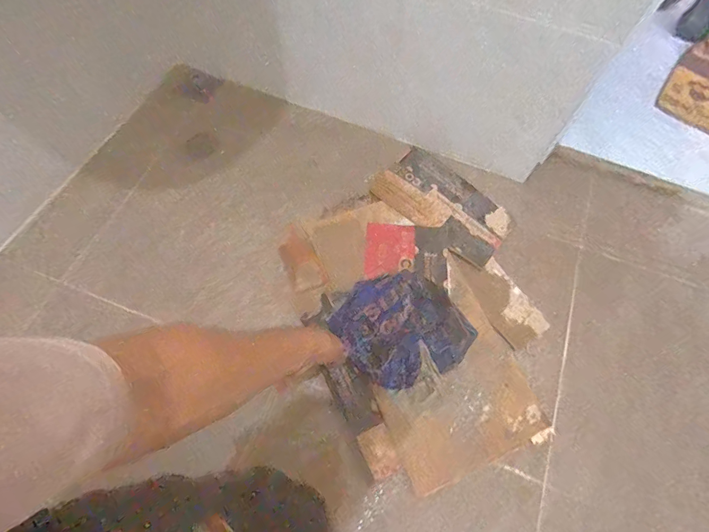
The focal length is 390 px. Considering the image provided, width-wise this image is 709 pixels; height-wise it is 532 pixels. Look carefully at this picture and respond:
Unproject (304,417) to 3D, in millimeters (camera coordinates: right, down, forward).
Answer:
(-89, 269, 688)

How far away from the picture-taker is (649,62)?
1063mm

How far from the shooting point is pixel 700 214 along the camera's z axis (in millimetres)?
888

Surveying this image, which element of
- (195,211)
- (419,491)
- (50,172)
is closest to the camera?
(419,491)

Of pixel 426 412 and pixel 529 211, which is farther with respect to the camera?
pixel 529 211

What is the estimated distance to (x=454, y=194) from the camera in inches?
35.28

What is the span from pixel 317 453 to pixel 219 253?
458 mm

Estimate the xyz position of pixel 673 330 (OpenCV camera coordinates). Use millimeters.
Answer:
(668, 135, 813)

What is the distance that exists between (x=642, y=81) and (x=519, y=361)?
864mm

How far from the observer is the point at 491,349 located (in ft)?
2.420

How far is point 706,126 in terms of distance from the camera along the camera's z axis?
38.52 inches

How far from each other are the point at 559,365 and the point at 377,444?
0.378m

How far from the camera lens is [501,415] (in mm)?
684

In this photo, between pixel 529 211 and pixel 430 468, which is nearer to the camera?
pixel 430 468

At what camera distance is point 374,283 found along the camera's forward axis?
721 mm

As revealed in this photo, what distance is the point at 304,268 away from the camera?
814 millimetres

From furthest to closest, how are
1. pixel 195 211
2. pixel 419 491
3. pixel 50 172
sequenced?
pixel 195 211 > pixel 50 172 > pixel 419 491

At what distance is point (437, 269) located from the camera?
0.804m

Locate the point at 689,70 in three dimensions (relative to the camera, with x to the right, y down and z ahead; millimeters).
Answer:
(909, -529, 1053)

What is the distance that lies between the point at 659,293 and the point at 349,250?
682 mm

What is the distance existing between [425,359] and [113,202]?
2.500 feet

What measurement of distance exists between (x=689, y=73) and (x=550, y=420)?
103.5cm

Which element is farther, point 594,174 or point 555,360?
point 594,174
